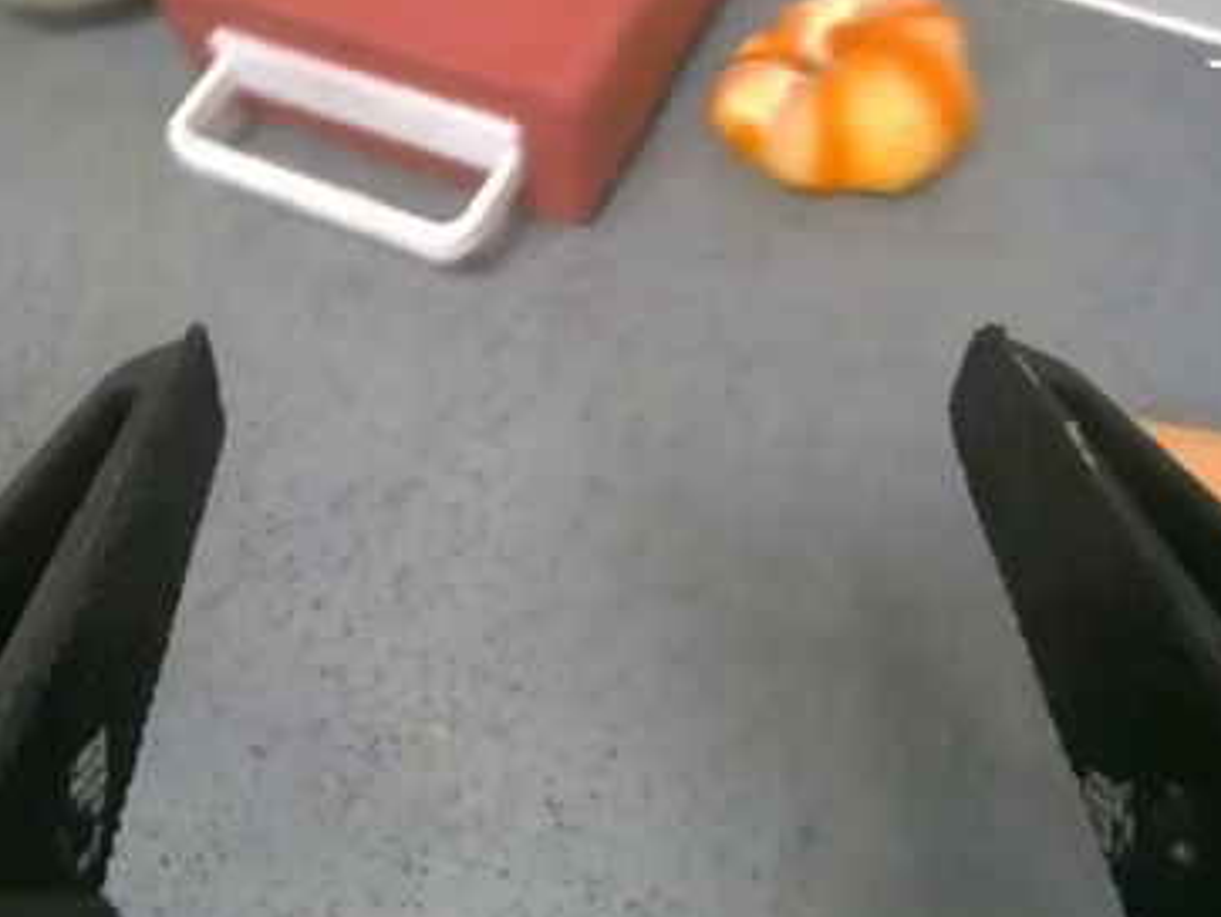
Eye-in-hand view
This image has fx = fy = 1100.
For the handle, the width is 0.062 m.
